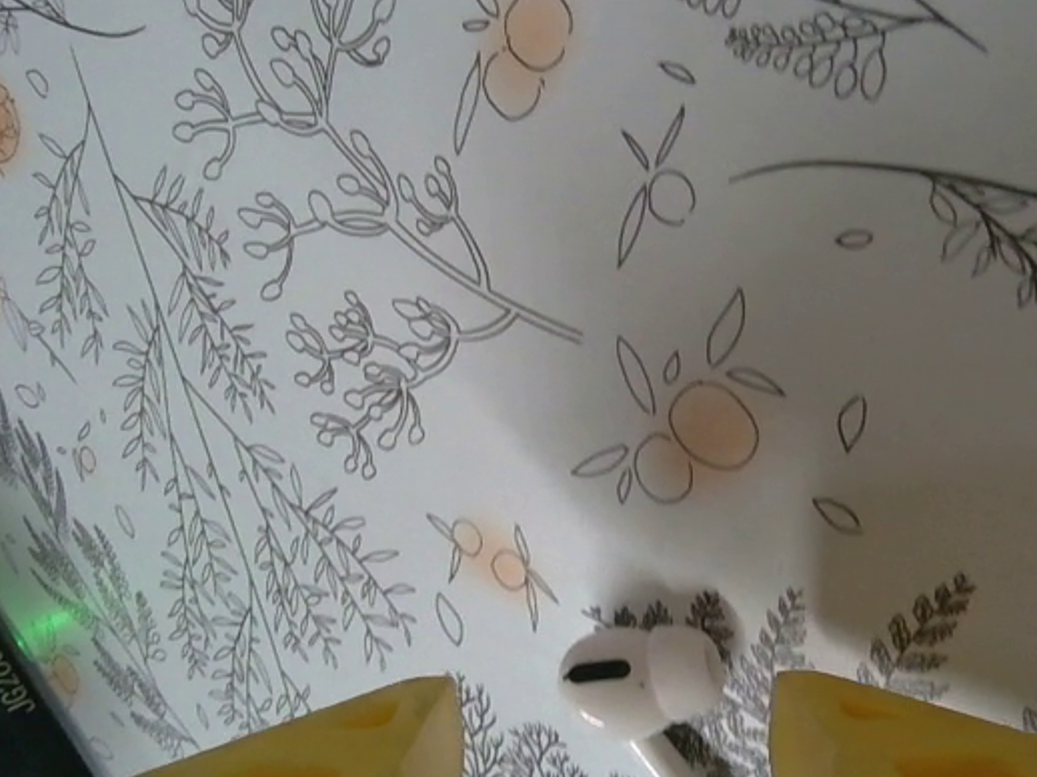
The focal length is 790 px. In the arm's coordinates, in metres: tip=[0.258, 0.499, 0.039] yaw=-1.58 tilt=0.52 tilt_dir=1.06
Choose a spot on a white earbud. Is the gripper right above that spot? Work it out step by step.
White earbud: at (633, 681)
Where the gripper would land: (674, 640)
Offset right in the image ≈ -0.005 m
Offset up in the image ≈ -0.006 m
Image right, in the arm's axes = (cos(yaw), sin(yaw)) = (cos(-1.58), sin(-1.58)) = (-0.009, -1.000)
Image up, in the arm's axes = (-sin(yaw), cos(yaw)) = (1.000, -0.009)
Move = offset right × image right + offset up × image up = -0.005 × (-0.009, -1.000) + (-0.006) × (1.000, -0.009) = (-0.006, 0.005) m
Target = tip + move = (0.258, 0.499) + (-0.006, 0.005) = (0.252, 0.504) m
Distance to move = √((-0.006)² + 0.005²) = 0.008 m
Lined up (within 0.02 m)? 0.008 < 0.02, so yes
